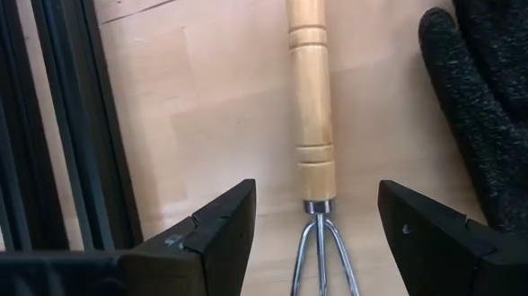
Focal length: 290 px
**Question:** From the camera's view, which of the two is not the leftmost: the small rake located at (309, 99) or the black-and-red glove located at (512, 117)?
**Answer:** the black-and-red glove

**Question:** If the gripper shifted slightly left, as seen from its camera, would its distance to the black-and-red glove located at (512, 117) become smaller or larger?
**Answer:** larger

